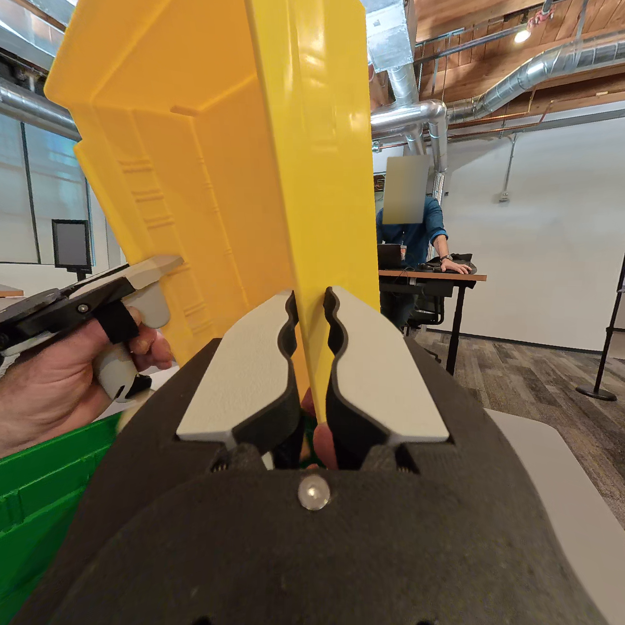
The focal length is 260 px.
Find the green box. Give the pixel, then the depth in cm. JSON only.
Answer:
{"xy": [40, 487], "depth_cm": 19.7}

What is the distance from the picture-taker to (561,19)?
8.418ft

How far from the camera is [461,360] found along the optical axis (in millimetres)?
2968

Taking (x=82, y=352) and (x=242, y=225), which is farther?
(x=242, y=225)

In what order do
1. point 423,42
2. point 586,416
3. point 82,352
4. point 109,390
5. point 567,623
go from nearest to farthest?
point 567,623 < point 82,352 < point 109,390 < point 586,416 < point 423,42

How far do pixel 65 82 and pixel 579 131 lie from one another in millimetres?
5122

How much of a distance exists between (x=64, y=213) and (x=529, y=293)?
23.769 feet

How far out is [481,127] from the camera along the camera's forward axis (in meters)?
3.578

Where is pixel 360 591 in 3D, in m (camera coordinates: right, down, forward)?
(0.007, 0.041, 0.039)

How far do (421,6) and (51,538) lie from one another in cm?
374.4

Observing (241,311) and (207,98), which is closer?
(207,98)

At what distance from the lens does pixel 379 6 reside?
65.87 inches

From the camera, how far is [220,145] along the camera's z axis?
23.3 cm

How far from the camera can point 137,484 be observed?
0.176ft

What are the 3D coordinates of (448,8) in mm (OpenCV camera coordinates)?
(1149, -2574, 2223)

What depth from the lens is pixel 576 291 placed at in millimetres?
3454

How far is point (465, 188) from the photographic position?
3.876m

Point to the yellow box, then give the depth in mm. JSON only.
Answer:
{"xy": [216, 162], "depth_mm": 242}

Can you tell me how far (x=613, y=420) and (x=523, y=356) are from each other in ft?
4.951
